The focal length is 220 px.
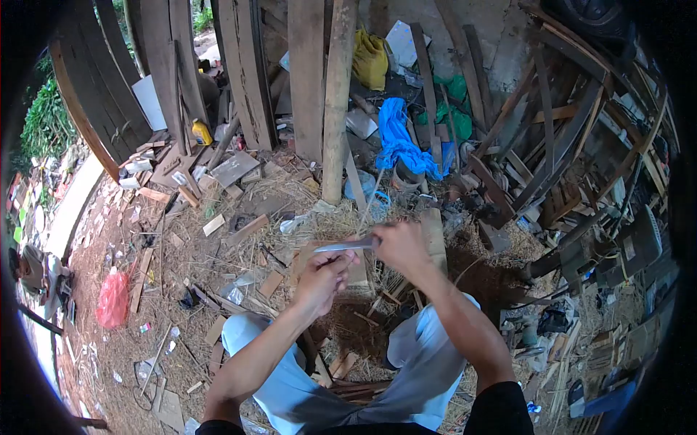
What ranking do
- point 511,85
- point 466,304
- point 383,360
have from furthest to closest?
1. point 511,85
2. point 383,360
3. point 466,304

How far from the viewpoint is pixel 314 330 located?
28.00 inches

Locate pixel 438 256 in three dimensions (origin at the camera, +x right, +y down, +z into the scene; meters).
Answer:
(0.341, 0.173, 0.758)

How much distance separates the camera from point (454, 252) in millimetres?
887

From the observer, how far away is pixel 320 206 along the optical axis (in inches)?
39.26

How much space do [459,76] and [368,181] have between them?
80.1 cm

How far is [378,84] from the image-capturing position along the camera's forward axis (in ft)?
2.999

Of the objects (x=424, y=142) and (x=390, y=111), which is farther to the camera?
(x=424, y=142)

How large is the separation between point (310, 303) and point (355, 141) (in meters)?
0.994

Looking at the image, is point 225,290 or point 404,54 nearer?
point 225,290

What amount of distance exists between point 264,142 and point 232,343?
112.2 cm

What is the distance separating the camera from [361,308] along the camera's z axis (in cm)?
75.1

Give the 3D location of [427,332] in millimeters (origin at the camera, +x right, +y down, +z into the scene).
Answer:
(161, 244, 372)

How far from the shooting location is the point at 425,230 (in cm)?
81.1

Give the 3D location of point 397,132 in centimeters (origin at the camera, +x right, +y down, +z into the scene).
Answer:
(22.9, -34.4, 94.3)

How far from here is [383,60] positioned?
850 mm

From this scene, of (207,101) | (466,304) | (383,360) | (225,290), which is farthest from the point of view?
(207,101)

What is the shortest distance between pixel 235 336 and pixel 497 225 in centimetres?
114.2

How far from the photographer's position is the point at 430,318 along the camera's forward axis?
386mm

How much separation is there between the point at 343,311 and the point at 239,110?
1.151 metres

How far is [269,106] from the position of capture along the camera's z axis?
1064 mm

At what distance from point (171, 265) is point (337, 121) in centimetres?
104.3
